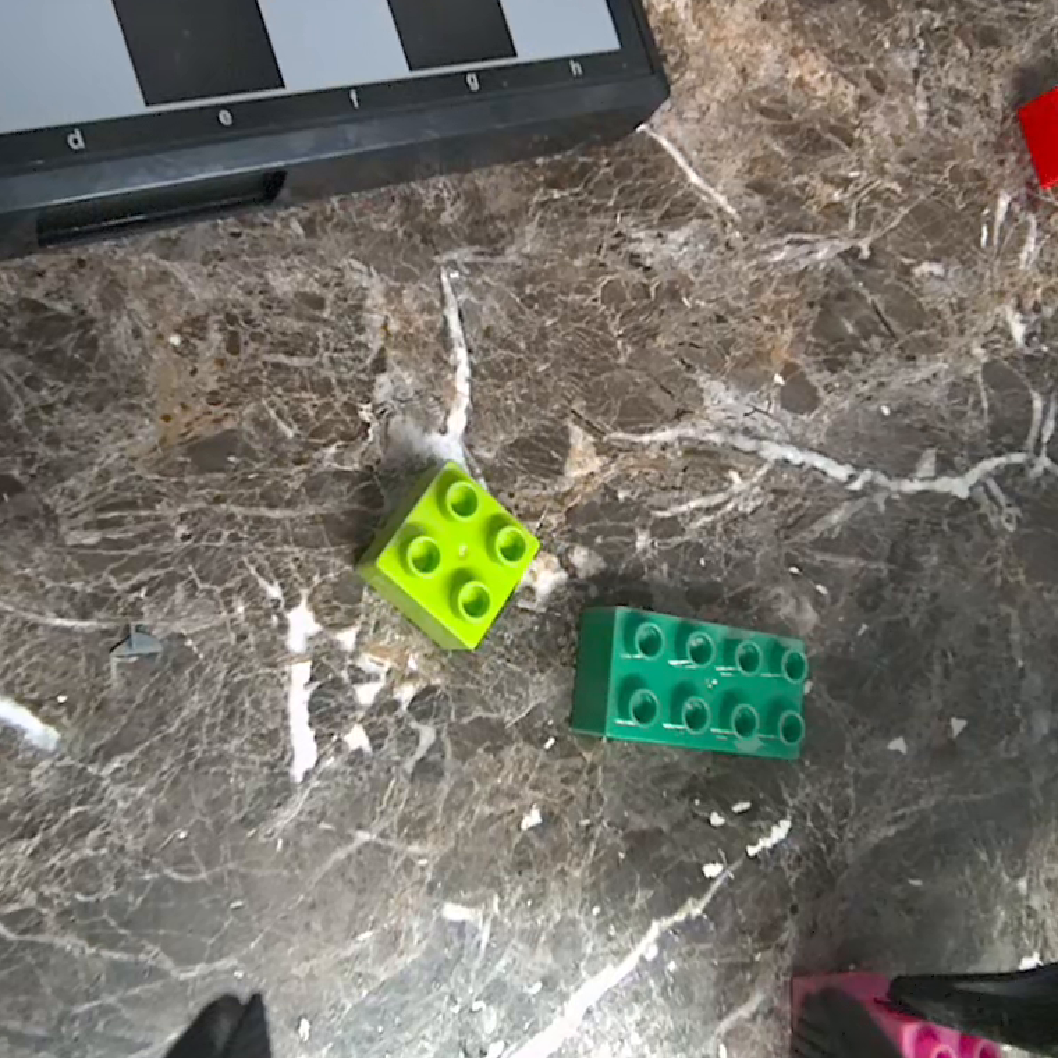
> In a horizontally mirrored copy of this shot, the pink lego brick at 950,1057 sits on which side of the lime square brick at 448,557, right or left?
Left
> Were the photo reflected across its horizontal midline, where would the pink lego brick at 950,1057 end up, left or right?
Right
